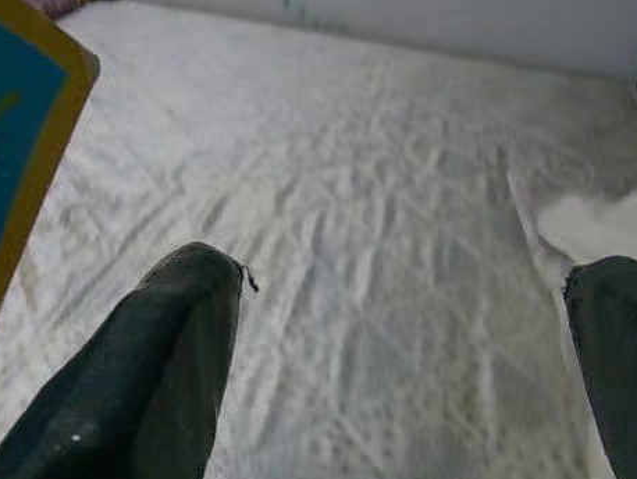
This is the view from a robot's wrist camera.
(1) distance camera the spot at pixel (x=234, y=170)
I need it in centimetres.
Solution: 81.2 cm
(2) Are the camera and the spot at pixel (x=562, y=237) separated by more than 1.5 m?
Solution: no
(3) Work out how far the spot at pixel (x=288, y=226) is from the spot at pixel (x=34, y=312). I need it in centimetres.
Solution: 29.1 cm
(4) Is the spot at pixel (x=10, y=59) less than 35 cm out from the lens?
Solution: yes
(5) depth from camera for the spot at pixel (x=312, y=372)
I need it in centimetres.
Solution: 52.5 cm
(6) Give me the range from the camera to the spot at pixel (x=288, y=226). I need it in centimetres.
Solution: 71.1 cm
